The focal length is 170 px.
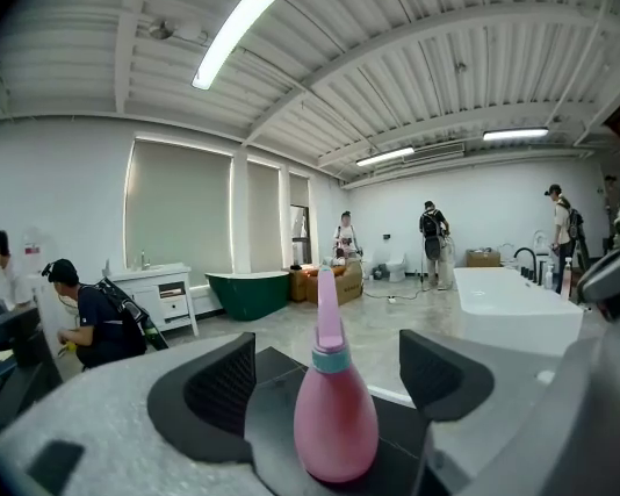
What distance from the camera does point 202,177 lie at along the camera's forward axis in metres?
2.52

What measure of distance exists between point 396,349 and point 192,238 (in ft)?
9.74

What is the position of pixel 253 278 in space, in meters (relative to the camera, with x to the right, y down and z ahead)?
(-0.760, 0.403, 2.316)

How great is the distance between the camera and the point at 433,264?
9.817 ft

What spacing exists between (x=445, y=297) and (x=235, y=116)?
4.41m

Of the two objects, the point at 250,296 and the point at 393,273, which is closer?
the point at 250,296

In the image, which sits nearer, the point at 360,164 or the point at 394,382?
the point at 394,382

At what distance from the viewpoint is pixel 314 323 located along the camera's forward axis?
6.792ft

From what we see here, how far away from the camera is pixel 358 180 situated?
4664mm

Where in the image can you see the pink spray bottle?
[338,419]

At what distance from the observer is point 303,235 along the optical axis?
4364 millimetres

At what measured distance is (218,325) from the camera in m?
2.12

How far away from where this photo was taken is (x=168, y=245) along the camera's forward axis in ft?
7.19

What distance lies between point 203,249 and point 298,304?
5.704ft

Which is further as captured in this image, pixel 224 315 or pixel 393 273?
pixel 393 273

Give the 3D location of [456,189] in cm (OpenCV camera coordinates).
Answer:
(339.8, -139.5, 316.8)

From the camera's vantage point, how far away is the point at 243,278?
2.21 m

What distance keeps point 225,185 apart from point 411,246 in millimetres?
4318
